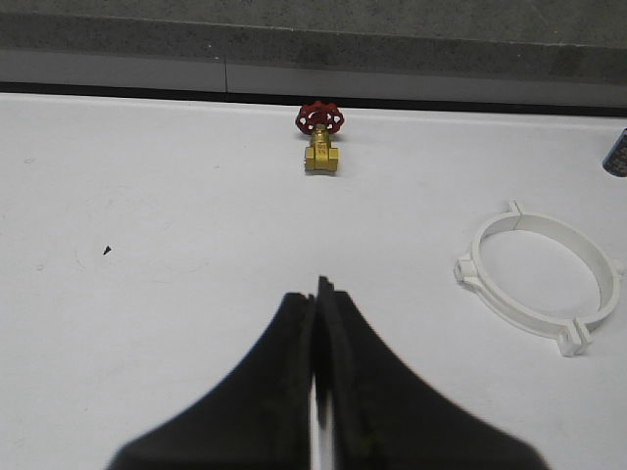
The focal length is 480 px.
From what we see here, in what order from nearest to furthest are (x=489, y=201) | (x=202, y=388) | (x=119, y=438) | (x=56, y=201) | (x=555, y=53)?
(x=119, y=438), (x=202, y=388), (x=56, y=201), (x=489, y=201), (x=555, y=53)

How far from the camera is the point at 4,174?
1.524ft

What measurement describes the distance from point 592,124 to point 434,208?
270 mm

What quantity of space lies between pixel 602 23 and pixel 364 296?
0.451m

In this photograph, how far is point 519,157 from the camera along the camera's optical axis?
0.541 meters

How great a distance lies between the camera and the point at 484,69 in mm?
544

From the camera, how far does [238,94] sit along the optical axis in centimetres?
57.5

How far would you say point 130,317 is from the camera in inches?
14.54

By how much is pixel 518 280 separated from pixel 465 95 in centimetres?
25.8

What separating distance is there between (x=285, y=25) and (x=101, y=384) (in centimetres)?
38.1

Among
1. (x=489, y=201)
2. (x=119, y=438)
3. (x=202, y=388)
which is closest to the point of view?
(x=119, y=438)

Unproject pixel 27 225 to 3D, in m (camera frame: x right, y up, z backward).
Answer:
(-0.250, -0.011, -0.423)

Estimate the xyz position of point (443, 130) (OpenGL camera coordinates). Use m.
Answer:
(0.152, 0.097, -0.566)

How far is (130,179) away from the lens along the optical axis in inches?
18.62

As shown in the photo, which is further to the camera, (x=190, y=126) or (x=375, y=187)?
(x=190, y=126)

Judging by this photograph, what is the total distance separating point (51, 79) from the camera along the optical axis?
0.555 meters

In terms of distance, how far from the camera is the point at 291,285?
0.400 metres

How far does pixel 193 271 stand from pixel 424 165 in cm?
26.9

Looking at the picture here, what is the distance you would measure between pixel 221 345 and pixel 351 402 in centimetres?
30.4

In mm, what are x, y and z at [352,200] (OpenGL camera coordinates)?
(38, 13, -476)

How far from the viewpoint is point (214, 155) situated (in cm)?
50.7

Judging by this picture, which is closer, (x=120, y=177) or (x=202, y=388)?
(x=202, y=388)
